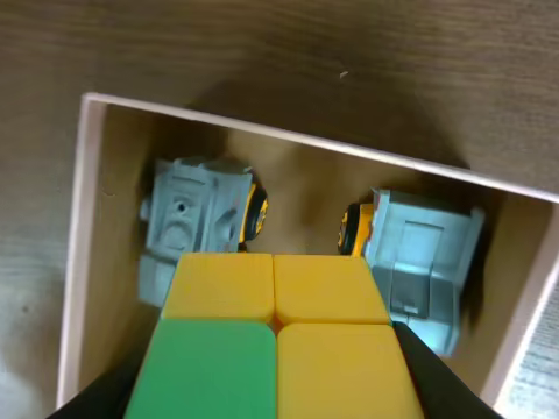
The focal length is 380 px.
From where the picture was taken, the spot at pixel (39, 342) is about 29.6 centimeters away.
The spot at pixel (451, 313) is farther from the camera than the spot at pixel (327, 389) by 10.7 centimeters.
The additional distance from the camera to the spot at pixel (431, 34), beyond the spot at pixel (253, 349), is 14.9 centimeters.
The z-distance from the camera to the spot at pixel (302, 207) is 24.6 centimeters.
The z-distance from the camera to the spot at pixel (316, 170) is 24.1 centimeters.
Straight-line distance, the spot at pixel (451, 313) to the spot at pixel (39, 342): 30.5 centimeters.
